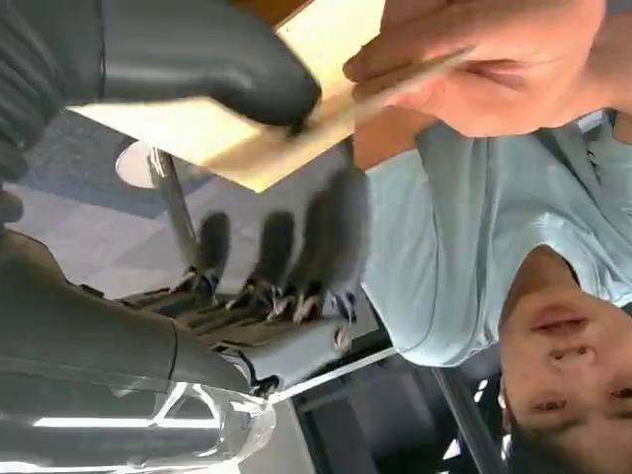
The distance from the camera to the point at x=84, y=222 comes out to 6.4 ft.
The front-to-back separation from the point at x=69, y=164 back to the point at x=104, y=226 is 1.5 ft.
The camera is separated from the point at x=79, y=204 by 6.0 ft.
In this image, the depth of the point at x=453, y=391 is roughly 9.9 ft.
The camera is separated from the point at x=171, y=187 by 5.4 ft.
